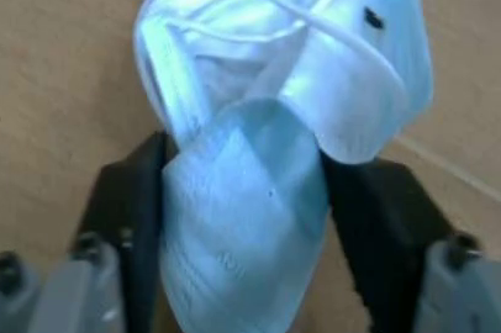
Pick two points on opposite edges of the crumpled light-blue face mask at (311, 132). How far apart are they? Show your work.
True size: about 7.7 cm
Endpoints: (175, 147), (412, 121)
Size in the image = sqrt((412 - 175)^2 + (147 - 121)^2) = 238 px
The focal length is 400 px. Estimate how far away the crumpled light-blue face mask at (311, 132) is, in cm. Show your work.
Distance = focal length * true size / size in the image = 400 * 7.7 / 238 = 12.9 cm
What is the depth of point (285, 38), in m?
0.137
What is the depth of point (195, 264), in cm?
11.3
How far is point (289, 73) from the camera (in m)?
0.123
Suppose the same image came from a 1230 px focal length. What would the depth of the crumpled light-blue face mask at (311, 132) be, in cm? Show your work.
Distance = focal length * true size / size in the image = 1230 * 7.7 / 238 = 39.8 cm
